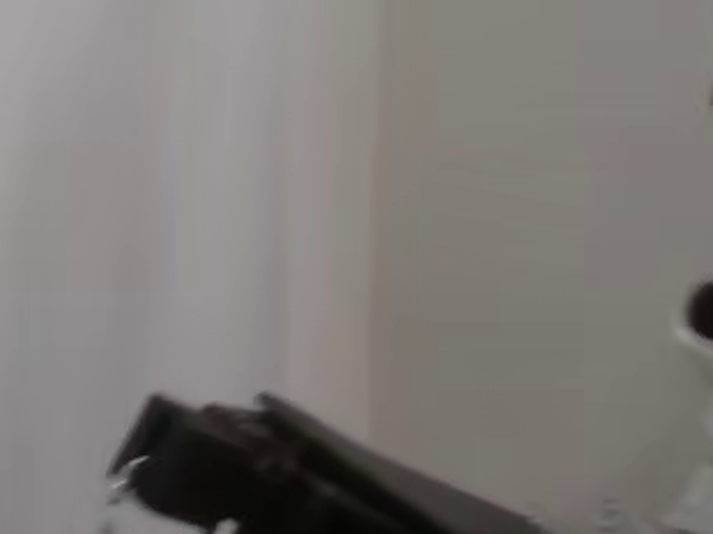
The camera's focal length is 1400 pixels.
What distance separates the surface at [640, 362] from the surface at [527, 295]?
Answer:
14 centimeters.
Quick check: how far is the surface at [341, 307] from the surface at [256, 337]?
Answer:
28 centimeters.
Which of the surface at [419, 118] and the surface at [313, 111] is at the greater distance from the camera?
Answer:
The surface at [419, 118].
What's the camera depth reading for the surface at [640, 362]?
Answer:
154 centimeters.
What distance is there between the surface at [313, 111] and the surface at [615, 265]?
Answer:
40 centimeters.
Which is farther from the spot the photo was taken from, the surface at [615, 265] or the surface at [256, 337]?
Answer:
The surface at [615, 265].
